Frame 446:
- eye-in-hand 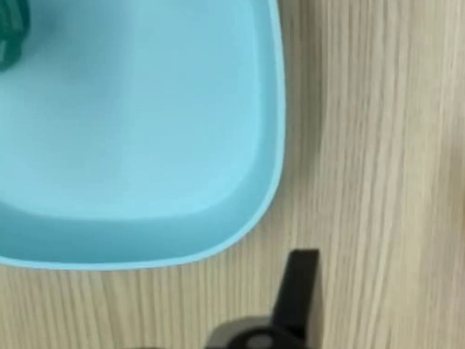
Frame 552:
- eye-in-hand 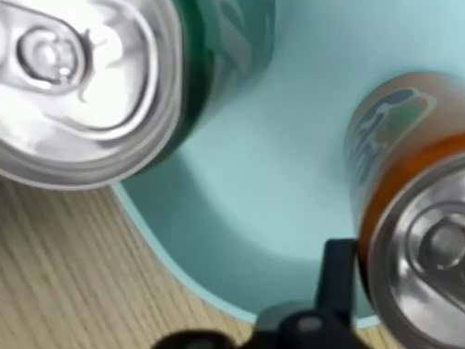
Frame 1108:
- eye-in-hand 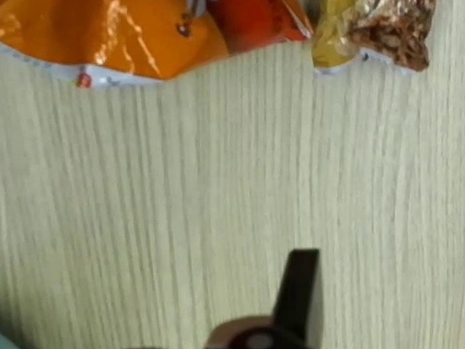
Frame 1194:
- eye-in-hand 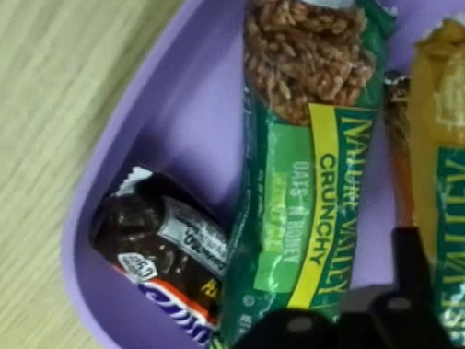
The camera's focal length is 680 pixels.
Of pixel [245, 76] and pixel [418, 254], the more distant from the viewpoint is pixel [245, 76].
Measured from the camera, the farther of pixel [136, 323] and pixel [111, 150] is pixel [136, 323].
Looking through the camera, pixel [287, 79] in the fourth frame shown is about 7.3 in away.
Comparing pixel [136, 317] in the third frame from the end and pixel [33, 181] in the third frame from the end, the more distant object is pixel [136, 317] in the third frame from the end.
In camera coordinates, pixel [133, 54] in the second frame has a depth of 5.4 in.
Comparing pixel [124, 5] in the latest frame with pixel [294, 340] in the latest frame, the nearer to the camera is pixel [294, 340] in the latest frame.
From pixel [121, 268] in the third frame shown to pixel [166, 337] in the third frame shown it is 1.6 in.
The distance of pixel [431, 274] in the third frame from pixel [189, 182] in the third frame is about 4.6 in.
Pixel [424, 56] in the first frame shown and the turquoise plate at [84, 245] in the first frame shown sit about 7.7 in from each other.
